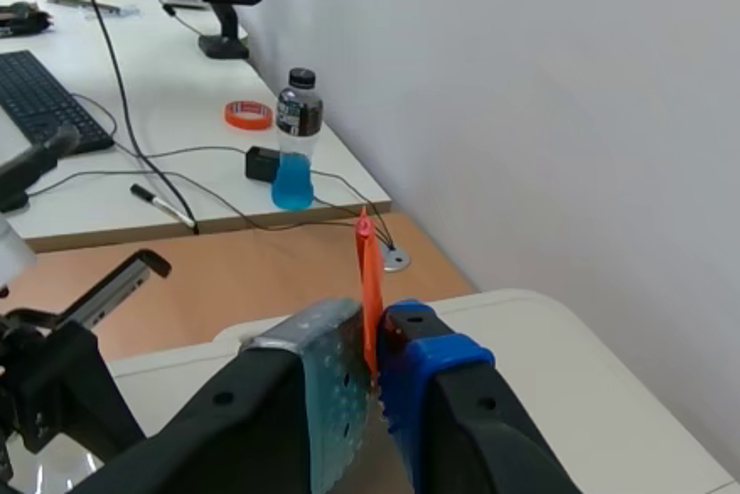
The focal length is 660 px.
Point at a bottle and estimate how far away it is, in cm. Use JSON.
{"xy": [299, 103], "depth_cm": 95.8}
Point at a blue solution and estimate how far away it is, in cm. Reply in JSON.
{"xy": [290, 189], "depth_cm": 105.9}
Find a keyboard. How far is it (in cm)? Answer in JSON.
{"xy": [17, 80], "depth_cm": 116.7}
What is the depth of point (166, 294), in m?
0.866
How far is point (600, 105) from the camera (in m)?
0.750
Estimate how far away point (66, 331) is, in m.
0.228
